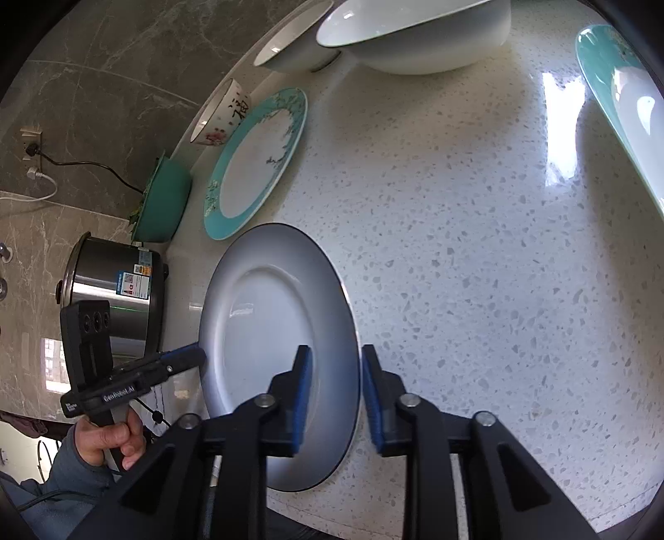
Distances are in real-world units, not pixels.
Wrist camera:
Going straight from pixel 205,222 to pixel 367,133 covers 22 centimeters.
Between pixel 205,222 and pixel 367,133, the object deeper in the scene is pixel 205,222.
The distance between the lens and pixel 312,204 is 18 centimeters.
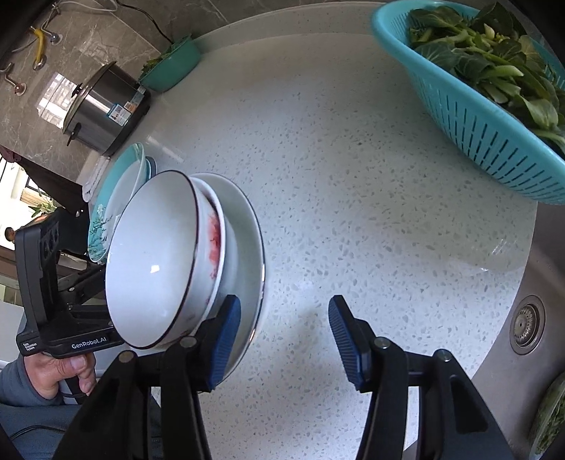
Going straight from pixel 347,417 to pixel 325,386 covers 3 centimeters.
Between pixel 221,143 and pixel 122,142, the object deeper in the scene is pixel 122,142.
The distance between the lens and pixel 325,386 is 13 centimeters.
